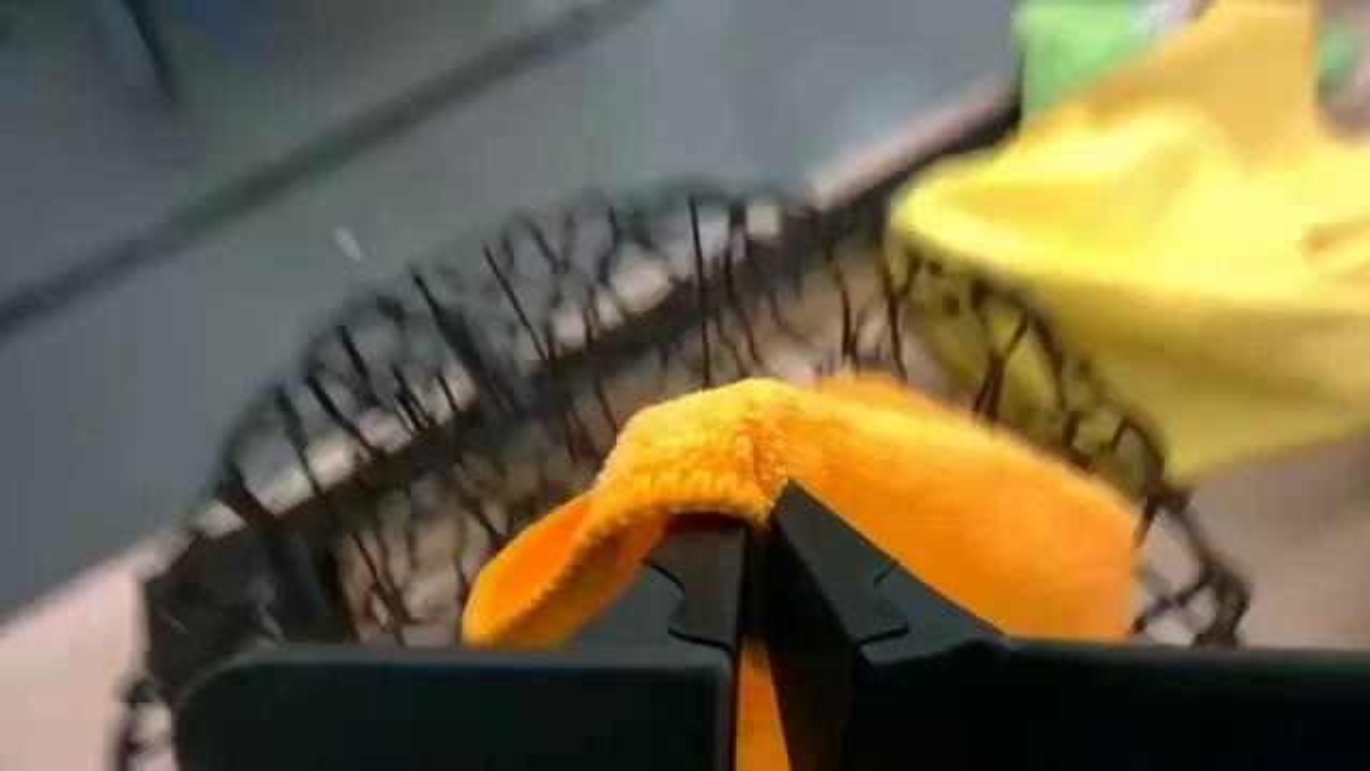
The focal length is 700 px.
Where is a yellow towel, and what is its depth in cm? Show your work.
Position in the image: (1167, 206)
Endpoints: (1086, 89), (1299, 446)
Size in pixels = √((1299 - 1086)² + (446 - 89)²) = 416 px
True size ≈ 17.8 cm
Distance from the camera = focal length · true size / size in pixels = 700 · 17.8 / 416 = 30.0 cm
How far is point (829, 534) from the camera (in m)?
0.083
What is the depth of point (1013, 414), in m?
0.305
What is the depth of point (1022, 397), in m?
0.302
